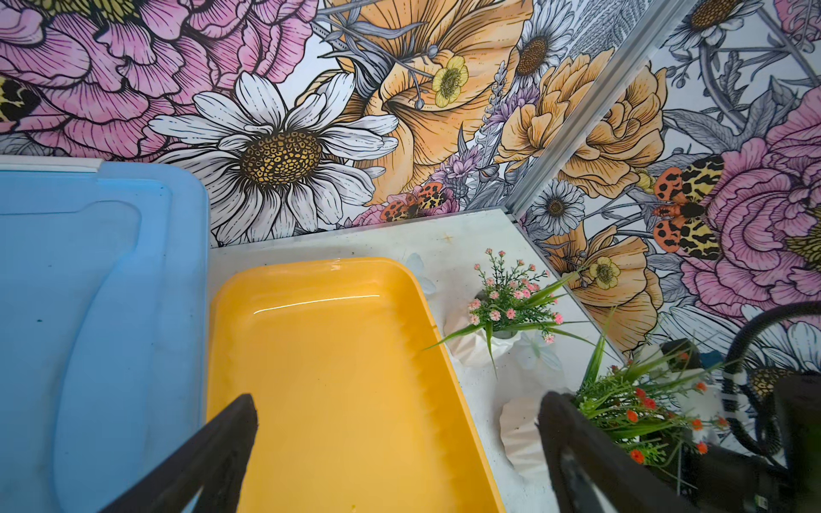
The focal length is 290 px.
### Does the tray at (323, 332) lie left or right of the jaws?
Left

### sideways offset the potted gypsophila at (509, 308) vs gripper
Roughly is fine.
Right by 128 millimetres

### How far forward along the gripper's pointing direction does the potted gypsophila at (509, 308) sit relative to the gripper's fingertips? Roughly is fine.
214 millimetres

### How far ahead of the fingertips is the tray at (323, 332), measured along the gripper's pointing direction? Roughly is fine.
237 millimetres

